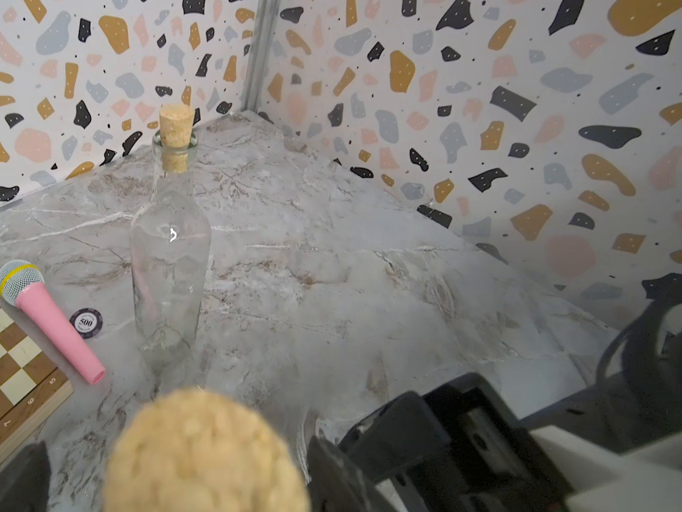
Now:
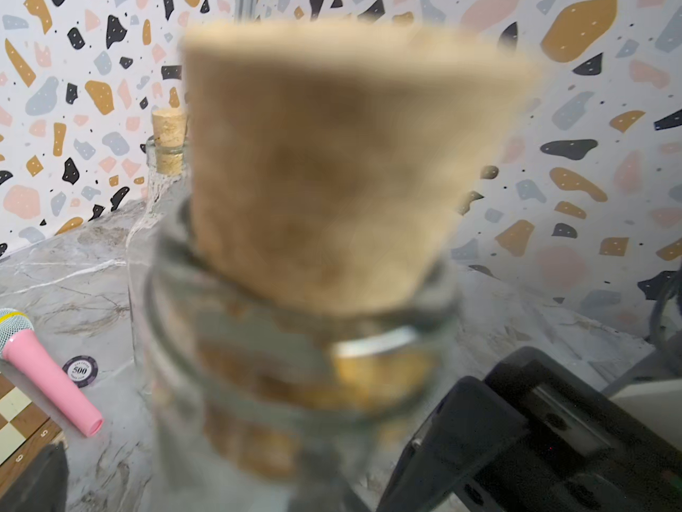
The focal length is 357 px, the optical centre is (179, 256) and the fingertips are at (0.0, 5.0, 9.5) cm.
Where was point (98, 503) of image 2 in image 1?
[98, 442]
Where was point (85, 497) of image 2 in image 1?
[87, 436]
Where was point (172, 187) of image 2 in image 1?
[175, 182]
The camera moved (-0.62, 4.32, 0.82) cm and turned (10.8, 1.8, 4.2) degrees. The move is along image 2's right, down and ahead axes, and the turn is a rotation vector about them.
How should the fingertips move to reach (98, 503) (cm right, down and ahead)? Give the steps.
Match in image 1: (98, 442)
Lens distortion: small
With the camera's turn undone = (98, 442) rotated by (-10.8, -1.8, -4.2) degrees = (93, 547)
Parallax in y = 547 − 503 = 44 px
Pixels from centre = 547 − 256 = 291 px
Depth = (focal length × move down − pixels from centre × move ahead) ÷ parallax = (357 × 4.32 − 291 × 0.82) ÷ 44 = (1542.24 − 238.62) ÷ 44 = 1303.62 ÷ 44 = 29.6 cm
Right of the camera ≈ -6.7 cm
Down from the camera ≈ 19.2 cm
From the fingertips = (right, down, depth) − fingertips = (-6.7, 19.2, 29.6) − (0.0, 5.0, 9.5) = (-6.7, 14.2, 20.1) cm
Between the fingers? no
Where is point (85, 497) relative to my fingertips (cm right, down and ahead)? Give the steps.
Match in image 1: (87, 436)
Lens distortion: small
With the camera's turn undone = (87, 436) rotated by (-10.8, -1.8, -4.2) degrees = (80, 541)
Parallax in y = 541 − 497 = 44 px
Pixels from centre = 541 − 256 = 285 px
Depth = (focal length × move down − pixels from centre × move ahead) ÷ parallax = (357 × 4.32 − 285 × 0.82) ÷ 44 = (1542.24 − 233.7) ÷ 44 = 1308.54 ÷ 44 = 29.7 cm
Right of the camera ≈ -7.8 cm
Down from the camera ≈ 18.7 cm
From the fingertips = (right, down, depth) − fingertips = (-7.8, 18.7, 29.7) − (0.0, 5.0, 9.5) = (-7.8, 13.7, 20.2) cm
Between the fingers? no
